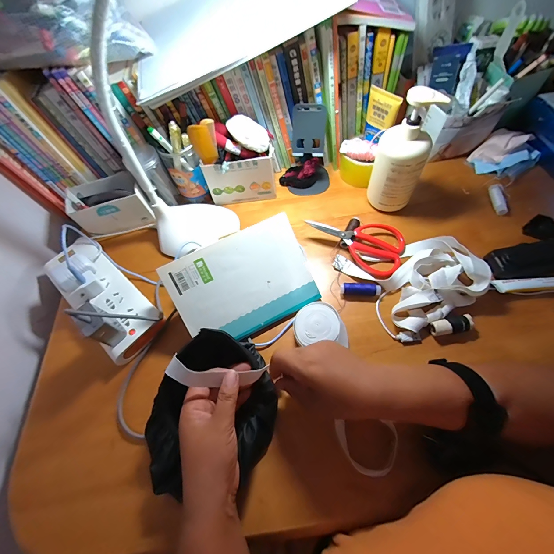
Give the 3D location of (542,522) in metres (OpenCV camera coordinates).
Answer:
(0.184, 0.170, 0.193)

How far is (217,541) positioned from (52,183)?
1.922ft

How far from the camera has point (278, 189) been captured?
0.557m

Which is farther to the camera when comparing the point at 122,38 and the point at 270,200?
the point at 270,200

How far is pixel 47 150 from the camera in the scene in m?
0.453

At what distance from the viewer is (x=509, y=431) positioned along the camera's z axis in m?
0.282

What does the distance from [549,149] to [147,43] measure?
0.666 meters

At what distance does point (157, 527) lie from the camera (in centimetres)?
31.5

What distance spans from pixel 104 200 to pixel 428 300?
53.4 centimetres

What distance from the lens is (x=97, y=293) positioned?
431 millimetres

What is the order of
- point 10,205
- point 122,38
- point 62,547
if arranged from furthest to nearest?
point 10,205, point 122,38, point 62,547

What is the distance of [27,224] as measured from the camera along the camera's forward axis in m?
0.491

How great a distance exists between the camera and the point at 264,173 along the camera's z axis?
0.489 metres

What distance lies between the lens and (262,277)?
411mm

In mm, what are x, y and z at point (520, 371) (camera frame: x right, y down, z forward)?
(257, 99, 293)

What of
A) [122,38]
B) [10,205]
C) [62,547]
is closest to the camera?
[62,547]

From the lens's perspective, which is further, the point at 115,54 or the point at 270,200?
the point at 270,200

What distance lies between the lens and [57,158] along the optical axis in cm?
46.9

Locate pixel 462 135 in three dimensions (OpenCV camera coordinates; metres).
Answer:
(0.329, -0.250, 0.492)

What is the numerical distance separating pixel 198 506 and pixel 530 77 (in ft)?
2.445

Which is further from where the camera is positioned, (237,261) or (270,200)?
(270,200)

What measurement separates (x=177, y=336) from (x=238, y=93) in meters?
0.400

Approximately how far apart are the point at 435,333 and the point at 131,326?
1.410 ft
